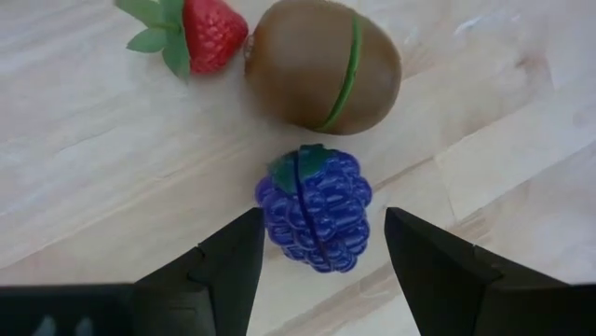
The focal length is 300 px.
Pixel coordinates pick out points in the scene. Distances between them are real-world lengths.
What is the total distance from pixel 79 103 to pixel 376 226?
0.513 ft

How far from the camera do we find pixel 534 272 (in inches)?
2.42

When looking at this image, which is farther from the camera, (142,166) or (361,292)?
(361,292)

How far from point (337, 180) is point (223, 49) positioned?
0.220 ft

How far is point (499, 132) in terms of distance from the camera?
0.184 m

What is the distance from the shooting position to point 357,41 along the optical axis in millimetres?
109

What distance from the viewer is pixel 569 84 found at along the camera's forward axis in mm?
192

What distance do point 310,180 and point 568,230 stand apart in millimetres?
212

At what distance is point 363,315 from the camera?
0.177 m

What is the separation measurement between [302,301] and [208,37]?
0.450ft

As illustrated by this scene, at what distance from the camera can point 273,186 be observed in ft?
0.401

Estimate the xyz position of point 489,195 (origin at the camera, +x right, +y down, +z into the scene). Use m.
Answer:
(0.119, 0.016, 0.188)

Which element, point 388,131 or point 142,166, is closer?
point 142,166

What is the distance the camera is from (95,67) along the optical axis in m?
0.127

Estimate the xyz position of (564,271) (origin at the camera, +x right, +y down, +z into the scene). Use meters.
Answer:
(0.190, 0.072, 0.214)

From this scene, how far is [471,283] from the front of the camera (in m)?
0.062
